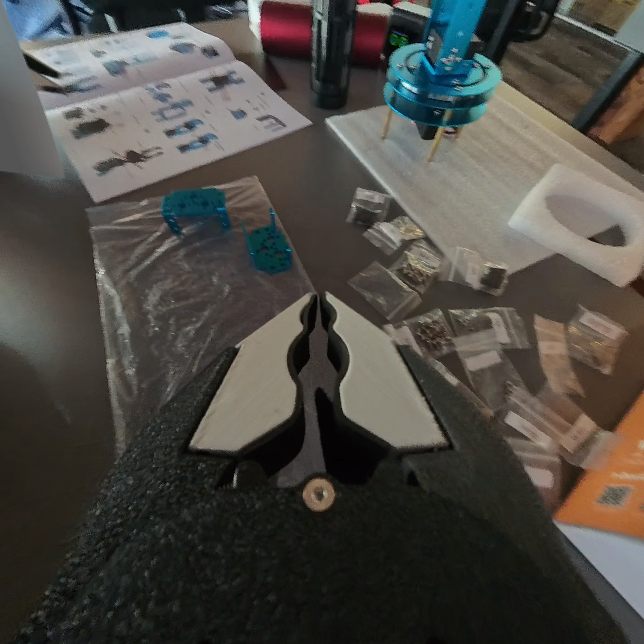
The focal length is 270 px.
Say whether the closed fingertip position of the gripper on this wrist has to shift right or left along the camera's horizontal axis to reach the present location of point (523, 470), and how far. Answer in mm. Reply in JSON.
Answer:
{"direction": "right", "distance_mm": 45}

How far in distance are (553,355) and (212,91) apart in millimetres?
535

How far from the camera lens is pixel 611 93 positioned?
99.5 centimetres

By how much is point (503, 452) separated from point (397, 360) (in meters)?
0.036

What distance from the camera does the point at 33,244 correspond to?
261 mm

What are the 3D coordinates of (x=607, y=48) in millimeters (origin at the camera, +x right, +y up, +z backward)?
(2653, 2535, -2507)

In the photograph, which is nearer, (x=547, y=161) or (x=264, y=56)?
(x=547, y=161)

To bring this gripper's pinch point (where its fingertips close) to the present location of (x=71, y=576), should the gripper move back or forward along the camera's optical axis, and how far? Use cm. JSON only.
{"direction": "back", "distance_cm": 10.7}

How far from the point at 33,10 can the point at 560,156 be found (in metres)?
4.310

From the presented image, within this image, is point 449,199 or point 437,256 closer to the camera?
point 437,256

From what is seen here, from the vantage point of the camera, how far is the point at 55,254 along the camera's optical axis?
0.256m

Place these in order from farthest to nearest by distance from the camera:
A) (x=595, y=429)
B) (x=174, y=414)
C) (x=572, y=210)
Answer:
1. (x=572, y=210)
2. (x=595, y=429)
3. (x=174, y=414)

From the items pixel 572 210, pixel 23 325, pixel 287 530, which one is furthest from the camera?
pixel 572 210

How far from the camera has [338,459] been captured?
185 mm

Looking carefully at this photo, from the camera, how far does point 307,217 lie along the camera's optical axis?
29.3 centimetres

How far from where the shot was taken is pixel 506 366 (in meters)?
0.221

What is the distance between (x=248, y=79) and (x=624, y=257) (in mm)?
532

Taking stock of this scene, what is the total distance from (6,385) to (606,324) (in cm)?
48.5

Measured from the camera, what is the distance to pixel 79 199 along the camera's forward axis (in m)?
0.291

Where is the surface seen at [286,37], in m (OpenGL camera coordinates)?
(-0.057, 0.457, -0.433)

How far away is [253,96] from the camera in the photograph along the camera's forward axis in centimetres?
40.0

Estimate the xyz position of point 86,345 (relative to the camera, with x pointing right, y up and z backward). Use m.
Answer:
(-0.189, -0.019, -0.216)

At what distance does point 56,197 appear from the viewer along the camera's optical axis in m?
0.291

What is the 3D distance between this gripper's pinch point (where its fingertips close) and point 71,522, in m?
0.204

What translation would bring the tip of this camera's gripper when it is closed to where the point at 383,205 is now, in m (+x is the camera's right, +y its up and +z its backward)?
(0.069, 0.114, -0.149)

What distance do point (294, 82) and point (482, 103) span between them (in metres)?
0.295
